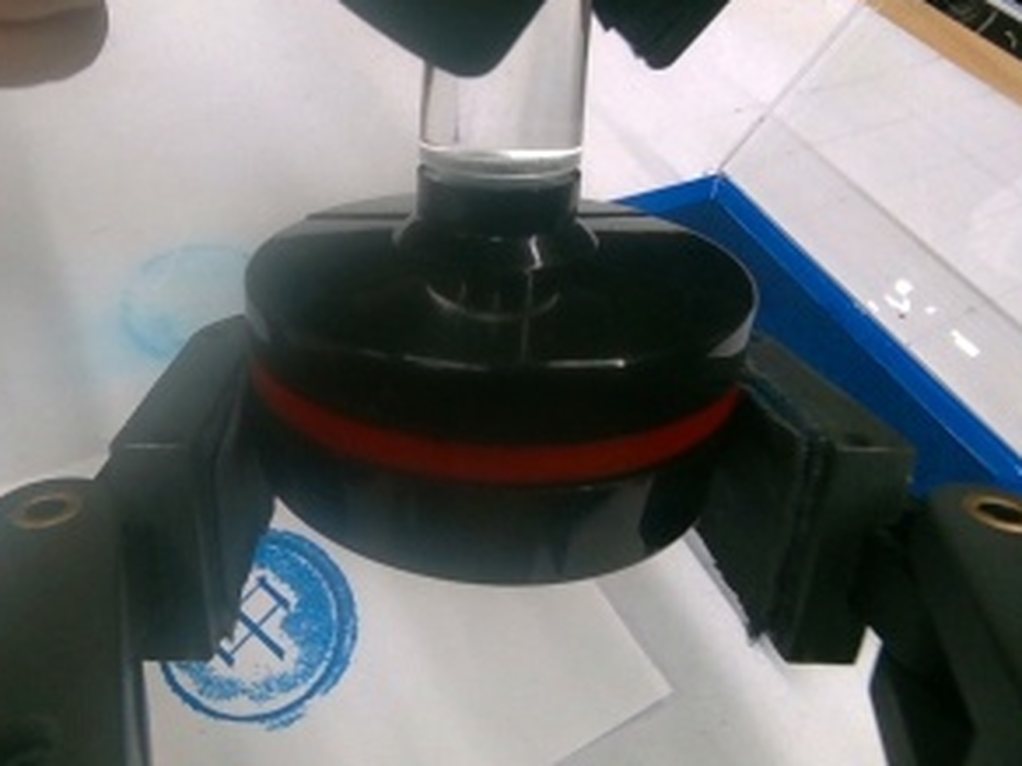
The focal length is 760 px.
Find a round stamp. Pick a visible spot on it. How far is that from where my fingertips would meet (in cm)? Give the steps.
Where the fingertips would meet: pixel (471, 389), depth ≈ 11.2 cm
Round stamp: pixel (274, 666), depth ≈ 15.9 cm
Forward = object depth − fingertip depth = 15.9 − 11.2 = 4.7 cm
Right of the fingertips ≈ -3.7 cm
Down from the fingertips ≈ 6.1 cm
Straight-line distance = √(forward² + right² + down²) = √(4.7² + (-3.7)² + 6.1²) = 8.5 cm
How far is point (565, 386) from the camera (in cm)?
6.7
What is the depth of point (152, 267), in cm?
22.3
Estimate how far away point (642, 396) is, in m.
0.070
